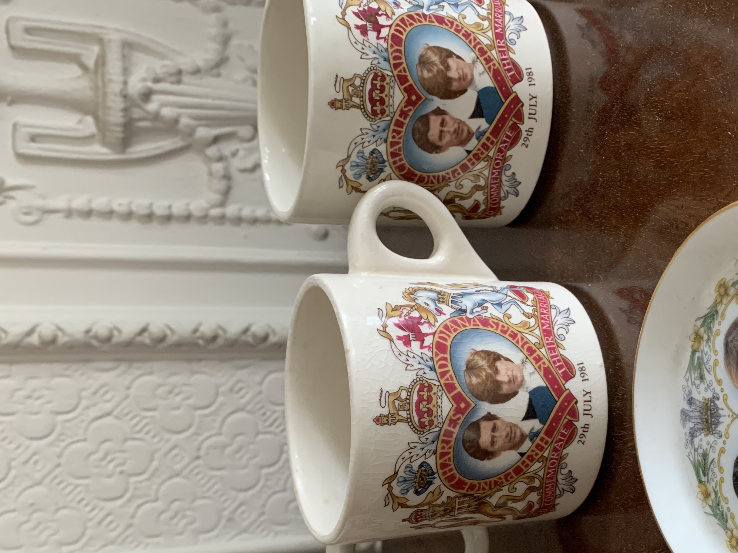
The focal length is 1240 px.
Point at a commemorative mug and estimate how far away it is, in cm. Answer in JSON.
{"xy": [437, 389], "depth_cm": 35.6}
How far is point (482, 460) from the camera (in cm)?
36.7
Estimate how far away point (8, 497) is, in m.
0.50
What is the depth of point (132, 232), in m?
0.52
